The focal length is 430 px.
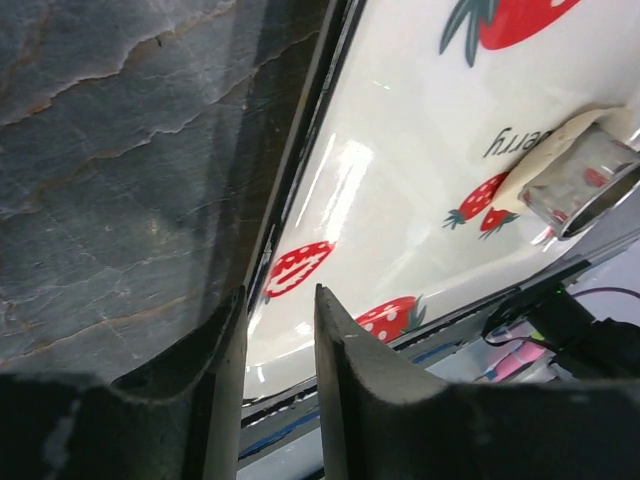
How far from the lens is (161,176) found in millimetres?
116

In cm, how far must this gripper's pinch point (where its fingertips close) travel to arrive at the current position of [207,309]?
4.7

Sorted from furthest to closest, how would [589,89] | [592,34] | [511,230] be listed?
1. [511,230]
2. [589,89]
3. [592,34]

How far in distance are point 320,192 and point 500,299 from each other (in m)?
0.415

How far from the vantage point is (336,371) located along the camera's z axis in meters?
0.083

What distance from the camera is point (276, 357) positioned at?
25.2 cm

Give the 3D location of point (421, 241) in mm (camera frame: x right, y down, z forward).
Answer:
(55, 1, 244)

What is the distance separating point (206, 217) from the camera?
0.138 metres

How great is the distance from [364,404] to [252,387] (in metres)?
0.225

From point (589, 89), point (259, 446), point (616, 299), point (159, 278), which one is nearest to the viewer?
point (159, 278)

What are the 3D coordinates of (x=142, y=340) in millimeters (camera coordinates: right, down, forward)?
(-71, 40, 168)

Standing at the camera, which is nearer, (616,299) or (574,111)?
(574,111)

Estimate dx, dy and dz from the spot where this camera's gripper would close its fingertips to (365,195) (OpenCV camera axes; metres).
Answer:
(0.032, -0.037, 0.029)

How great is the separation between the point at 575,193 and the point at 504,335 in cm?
39.2

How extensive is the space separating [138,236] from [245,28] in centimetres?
6.7

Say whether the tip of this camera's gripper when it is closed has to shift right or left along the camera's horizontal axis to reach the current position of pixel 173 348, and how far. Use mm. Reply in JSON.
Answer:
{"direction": "left", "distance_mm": 18}

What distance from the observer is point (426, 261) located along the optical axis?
0.890 feet

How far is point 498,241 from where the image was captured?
12.70 inches

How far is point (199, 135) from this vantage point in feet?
0.372

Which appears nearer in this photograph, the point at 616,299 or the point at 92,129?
the point at 92,129

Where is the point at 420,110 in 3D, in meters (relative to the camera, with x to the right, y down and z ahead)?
(0.035, -0.045, 0.155)

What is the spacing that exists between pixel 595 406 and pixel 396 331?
0.325 meters

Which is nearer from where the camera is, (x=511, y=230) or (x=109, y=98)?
(x=109, y=98)

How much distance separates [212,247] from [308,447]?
432 mm

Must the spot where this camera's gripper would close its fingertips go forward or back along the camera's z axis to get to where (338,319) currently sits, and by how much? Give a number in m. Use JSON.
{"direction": "back", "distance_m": 0.037}

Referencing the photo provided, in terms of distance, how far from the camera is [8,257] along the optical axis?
10.6 centimetres

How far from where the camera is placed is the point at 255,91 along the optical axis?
113 mm
